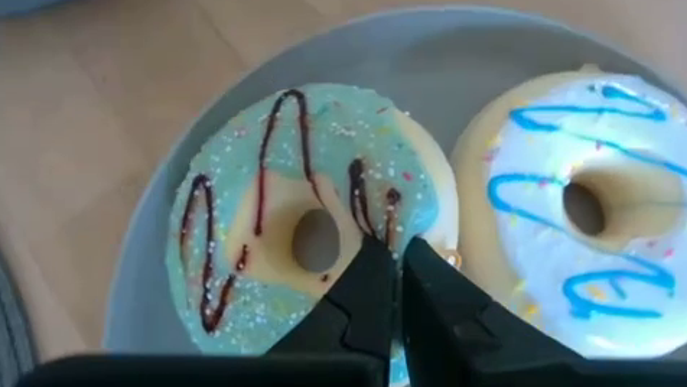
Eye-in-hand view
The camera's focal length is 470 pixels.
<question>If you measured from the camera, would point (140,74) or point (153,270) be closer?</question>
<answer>Looks like point (153,270).</answer>
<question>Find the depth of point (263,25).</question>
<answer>It's 17.1cm away.</answer>
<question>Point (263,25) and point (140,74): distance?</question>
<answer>About 4.7cm apart.</answer>
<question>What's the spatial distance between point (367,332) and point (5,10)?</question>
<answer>Around 16.8cm, point to point.</answer>
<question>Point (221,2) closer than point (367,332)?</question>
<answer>no</answer>
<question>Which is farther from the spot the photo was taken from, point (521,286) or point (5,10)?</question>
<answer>The farther one is point (5,10).</answer>
